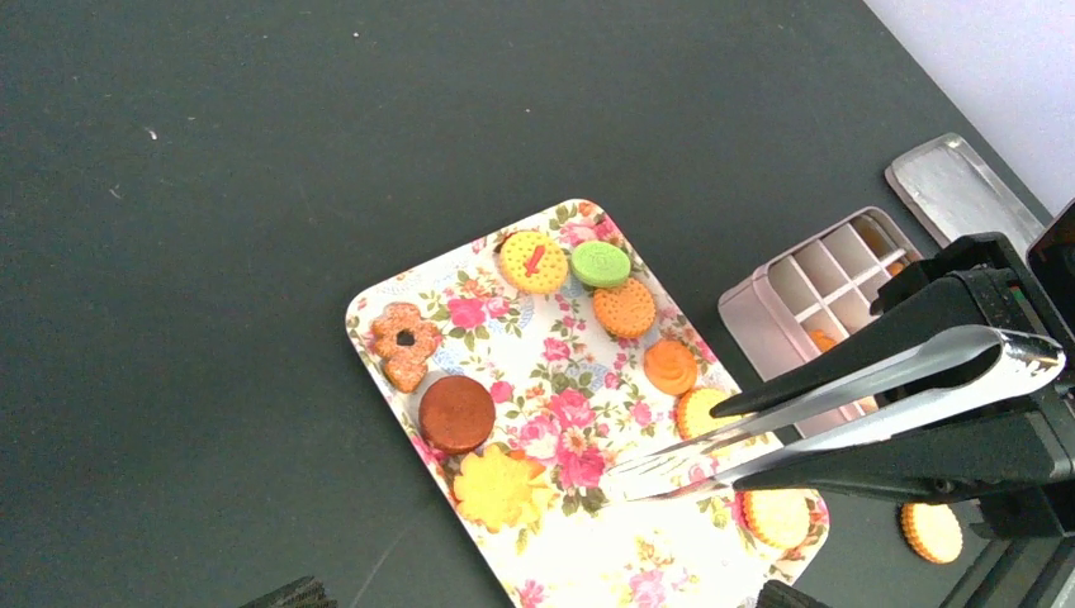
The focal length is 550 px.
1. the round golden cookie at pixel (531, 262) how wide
around 1.9 inches
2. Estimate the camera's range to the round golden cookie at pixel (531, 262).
around 14.9 inches
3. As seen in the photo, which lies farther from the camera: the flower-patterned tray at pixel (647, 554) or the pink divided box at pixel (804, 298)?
the pink divided box
